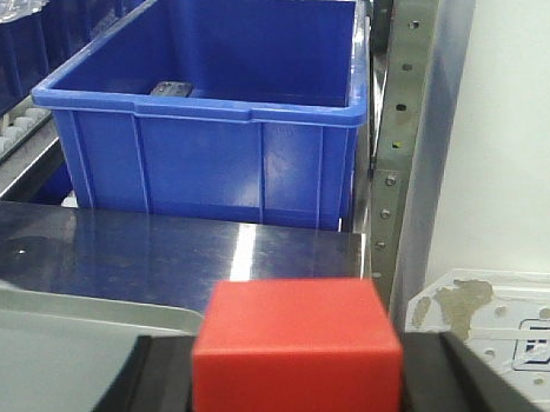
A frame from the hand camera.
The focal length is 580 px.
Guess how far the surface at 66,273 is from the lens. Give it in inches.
21.6
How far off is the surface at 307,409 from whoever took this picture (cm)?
8.9
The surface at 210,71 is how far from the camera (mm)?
1026
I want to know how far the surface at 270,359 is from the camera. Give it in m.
0.085
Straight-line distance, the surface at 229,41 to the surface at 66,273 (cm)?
57.8
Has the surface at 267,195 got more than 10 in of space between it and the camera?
yes
